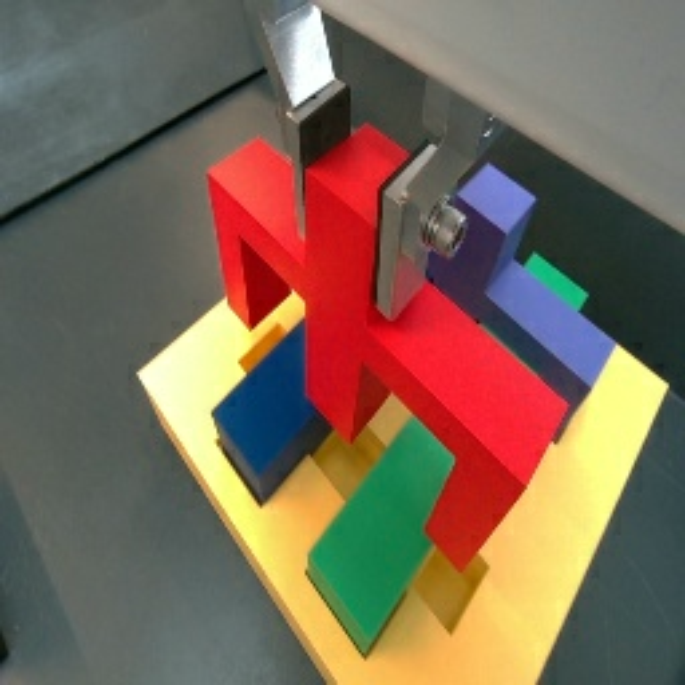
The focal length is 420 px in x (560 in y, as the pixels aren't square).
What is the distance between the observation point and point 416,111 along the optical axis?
395 mm

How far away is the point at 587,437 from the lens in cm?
23.9

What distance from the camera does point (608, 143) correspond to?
0.203ft

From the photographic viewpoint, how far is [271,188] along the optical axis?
0.580ft

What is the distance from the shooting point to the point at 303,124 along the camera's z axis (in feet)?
0.406

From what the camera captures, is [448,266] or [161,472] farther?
[161,472]

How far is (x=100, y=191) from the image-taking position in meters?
0.394

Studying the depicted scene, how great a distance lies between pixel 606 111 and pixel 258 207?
5.22 inches

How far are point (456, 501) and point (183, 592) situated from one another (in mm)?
176

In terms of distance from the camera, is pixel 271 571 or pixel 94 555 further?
pixel 94 555

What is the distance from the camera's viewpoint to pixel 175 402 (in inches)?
9.40

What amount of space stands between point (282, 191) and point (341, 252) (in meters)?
0.054

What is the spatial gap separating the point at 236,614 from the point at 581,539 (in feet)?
0.625

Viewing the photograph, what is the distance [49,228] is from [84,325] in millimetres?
99

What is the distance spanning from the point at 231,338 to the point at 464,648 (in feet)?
0.585

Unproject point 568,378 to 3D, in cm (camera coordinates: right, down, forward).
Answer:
(11.9, 1.4, 21.1)

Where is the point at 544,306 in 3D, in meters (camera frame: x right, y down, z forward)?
(0.114, -0.015, 0.225)

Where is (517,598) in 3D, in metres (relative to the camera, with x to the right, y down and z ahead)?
(0.088, 0.092, 0.199)

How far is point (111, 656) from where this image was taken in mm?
229

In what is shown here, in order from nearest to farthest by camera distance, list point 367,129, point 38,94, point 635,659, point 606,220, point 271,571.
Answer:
point 367,129 < point 271,571 < point 635,659 < point 606,220 < point 38,94

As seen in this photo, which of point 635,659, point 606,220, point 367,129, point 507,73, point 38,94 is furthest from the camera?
point 38,94

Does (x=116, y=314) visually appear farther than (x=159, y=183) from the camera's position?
No

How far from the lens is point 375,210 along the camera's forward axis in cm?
12.3
